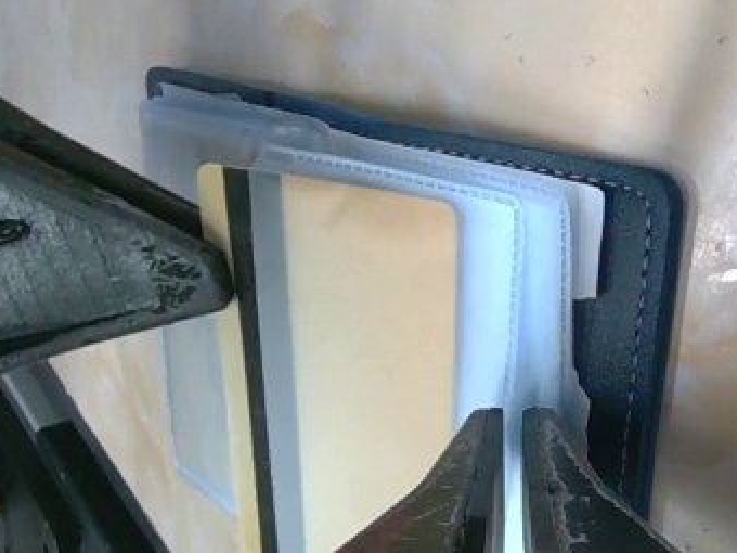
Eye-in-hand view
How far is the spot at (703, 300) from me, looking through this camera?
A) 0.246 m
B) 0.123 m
B
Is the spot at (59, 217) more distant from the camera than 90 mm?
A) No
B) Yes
B
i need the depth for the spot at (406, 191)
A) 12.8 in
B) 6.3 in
B
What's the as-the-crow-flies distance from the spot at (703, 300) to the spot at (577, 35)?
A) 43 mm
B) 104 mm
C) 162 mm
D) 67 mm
A
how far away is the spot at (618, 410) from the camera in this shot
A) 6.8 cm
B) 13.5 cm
B
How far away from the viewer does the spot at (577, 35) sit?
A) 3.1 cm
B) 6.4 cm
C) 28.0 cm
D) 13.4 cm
D
